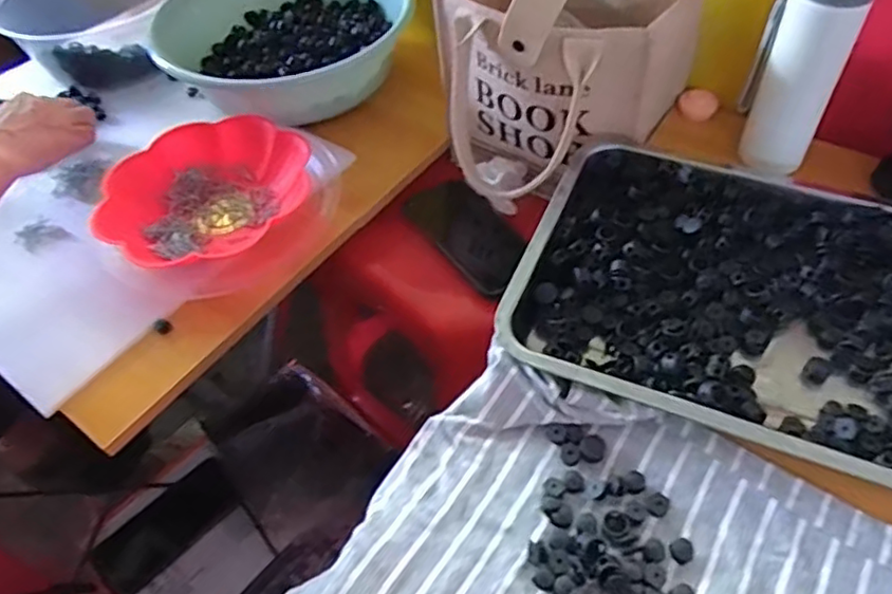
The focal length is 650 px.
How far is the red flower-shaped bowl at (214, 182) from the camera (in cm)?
65.3
